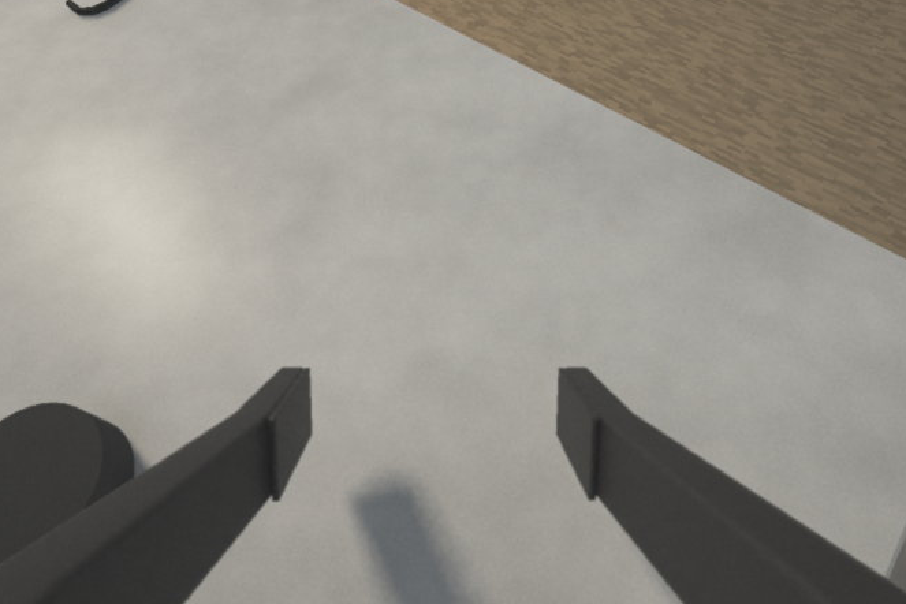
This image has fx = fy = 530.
- From this vantage point, how far off is the spot at pixel [338, 416] (centimeters)? Roughly is fine.
- Looking through the camera, the spot at pixel [338, 416] is about 17 centimeters away.
- How close are the fingertips to the cap near [32, 480], distance-wise (centimeters)? Roughly is fine.
- Straight-line range from the fingertips to the cap near [32, 480]: 11 centimeters.
- how much up/down does the arm need to go, in the gripper's own frame, to face the spot at pixel [314, 487] straight on
(Unit: centimeters) Roughly is fine.
- The gripper's vertical error to the spot at pixel [314, 487], expressed in its own frame, is 3 centimeters down.
- Is the spot at pixel [338, 416] on the gripper's line, within 2 centimeters?
- no
- How much reach is still needed along the approach axis to get level with the spot at pixel [32, 59] (centimeters)? Roughly is fine.
- The axial distance from the jaws to the spot at pixel [32, 59] is 14 centimeters.
- Looking at the image, does the spot at pixel [32, 59] sit to the right of the end effector?
- no
- If the end effector travels 2 centimeters straight along where it's pointed, does it stop short of the spot at pixel [314, 487]?
- no
- Say whether the arm needs to shift left or right to align with the spot at pixel [314, 487].
- To line up with the spot at pixel [314, 487], the gripper must shift left.
